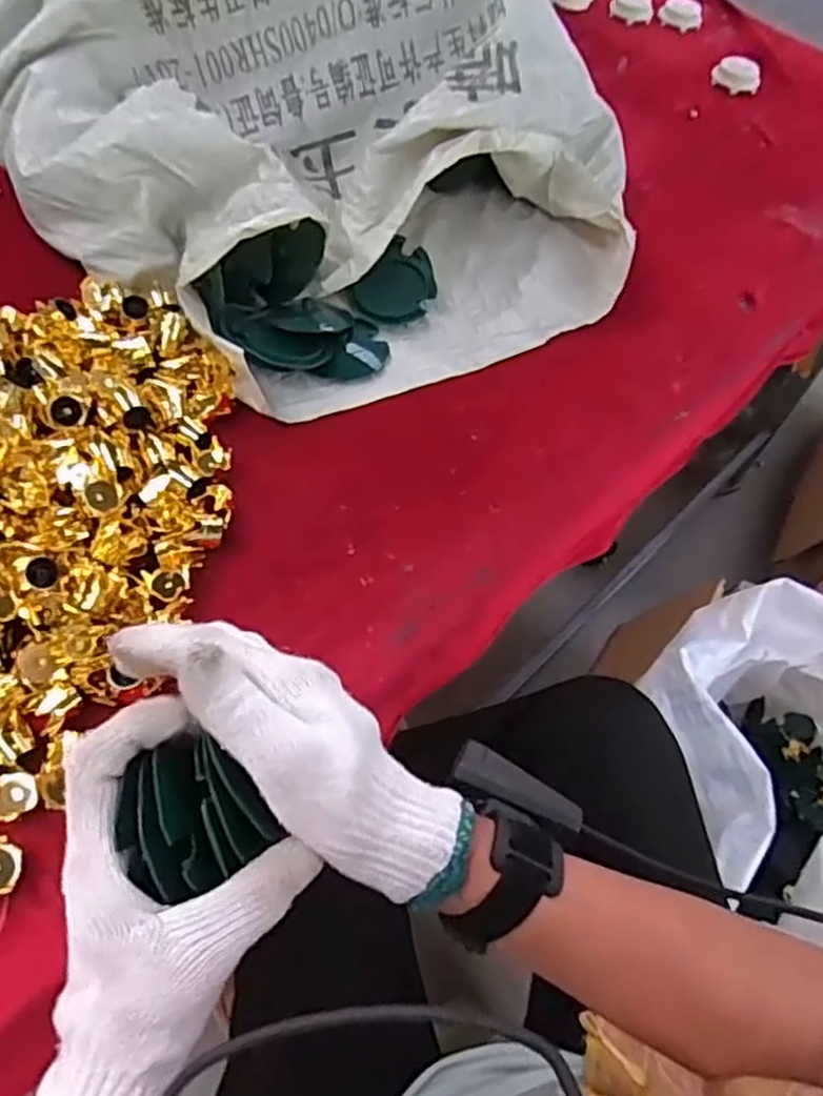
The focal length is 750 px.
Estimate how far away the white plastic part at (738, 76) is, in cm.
95.8
